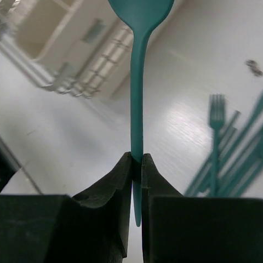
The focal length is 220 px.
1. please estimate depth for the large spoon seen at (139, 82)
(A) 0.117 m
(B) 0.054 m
(A)
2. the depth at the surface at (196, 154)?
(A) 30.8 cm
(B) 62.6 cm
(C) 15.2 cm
(A)
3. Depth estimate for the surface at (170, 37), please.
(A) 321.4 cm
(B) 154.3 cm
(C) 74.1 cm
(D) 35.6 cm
(D)
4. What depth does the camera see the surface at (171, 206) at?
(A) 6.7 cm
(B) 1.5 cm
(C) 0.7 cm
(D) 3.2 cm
(D)
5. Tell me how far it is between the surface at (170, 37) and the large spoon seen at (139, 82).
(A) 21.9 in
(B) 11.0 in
(B)
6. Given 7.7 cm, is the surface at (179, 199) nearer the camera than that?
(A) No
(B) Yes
(B)
